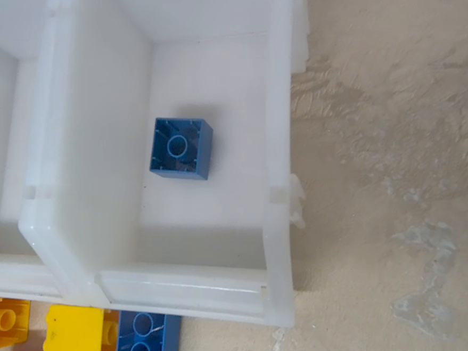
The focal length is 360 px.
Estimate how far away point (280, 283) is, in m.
0.164
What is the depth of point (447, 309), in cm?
19.4
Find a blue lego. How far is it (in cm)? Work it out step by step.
Location: (181, 147)
Edges: (153, 144), (210, 150)
Size in the image = √((210 - 153)² + (150 - 144)²) = 57 px
True size ≈ 3.6 cm
Depth = focal length × true size / size in the image = 360 × 3.6 / 57 = 22.7 cm
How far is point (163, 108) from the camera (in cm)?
25.1
